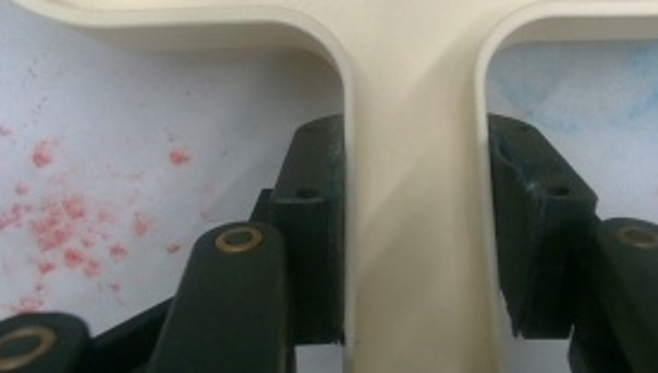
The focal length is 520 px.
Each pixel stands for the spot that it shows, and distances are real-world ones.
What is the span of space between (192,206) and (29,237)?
3.9 centimetres

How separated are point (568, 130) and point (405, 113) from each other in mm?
42

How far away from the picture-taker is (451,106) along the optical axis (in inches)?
3.80

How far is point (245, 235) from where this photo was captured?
0.07 metres

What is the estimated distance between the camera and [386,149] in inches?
3.83

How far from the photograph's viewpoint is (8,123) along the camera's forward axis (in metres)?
0.13

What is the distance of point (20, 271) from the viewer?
127 millimetres

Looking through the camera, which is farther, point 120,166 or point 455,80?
point 120,166

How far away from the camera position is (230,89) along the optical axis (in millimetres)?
122

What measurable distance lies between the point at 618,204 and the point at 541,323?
0.05 meters

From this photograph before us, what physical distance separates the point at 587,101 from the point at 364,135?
54 millimetres

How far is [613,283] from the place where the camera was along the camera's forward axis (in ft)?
0.19

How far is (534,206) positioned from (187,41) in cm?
6.8

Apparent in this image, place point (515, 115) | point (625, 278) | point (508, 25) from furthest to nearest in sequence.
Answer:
point (515, 115) → point (508, 25) → point (625, 278)

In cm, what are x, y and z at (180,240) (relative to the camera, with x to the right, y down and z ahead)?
(-3.3, 1.2, 12.2)

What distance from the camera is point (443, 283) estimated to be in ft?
0.31

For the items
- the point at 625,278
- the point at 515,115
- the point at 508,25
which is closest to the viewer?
the point at 625,278

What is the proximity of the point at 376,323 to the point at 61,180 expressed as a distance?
0.08 meters

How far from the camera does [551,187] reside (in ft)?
0.23

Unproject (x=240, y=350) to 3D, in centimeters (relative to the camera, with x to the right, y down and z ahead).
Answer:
(-0.8, 1.6, 5.1)

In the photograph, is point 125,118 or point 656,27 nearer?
point 656,27

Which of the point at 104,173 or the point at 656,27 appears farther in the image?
the point at 104,173

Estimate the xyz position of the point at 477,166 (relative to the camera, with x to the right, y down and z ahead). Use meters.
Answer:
(0.026, -0.004, 0.089)
